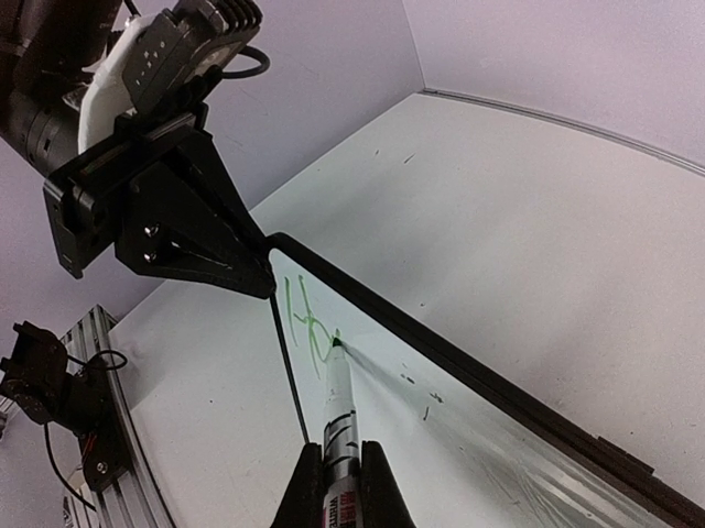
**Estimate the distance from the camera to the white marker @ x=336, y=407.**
105 mm

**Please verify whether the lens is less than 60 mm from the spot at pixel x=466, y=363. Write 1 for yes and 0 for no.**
0

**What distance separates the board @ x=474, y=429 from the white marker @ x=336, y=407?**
40 mm

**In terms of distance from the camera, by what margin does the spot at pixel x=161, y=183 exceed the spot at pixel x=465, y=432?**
47 mm

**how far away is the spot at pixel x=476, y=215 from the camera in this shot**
424 mm

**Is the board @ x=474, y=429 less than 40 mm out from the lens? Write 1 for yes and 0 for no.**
0

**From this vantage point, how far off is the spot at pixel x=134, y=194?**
142 mm

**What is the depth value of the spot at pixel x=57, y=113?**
145 mm

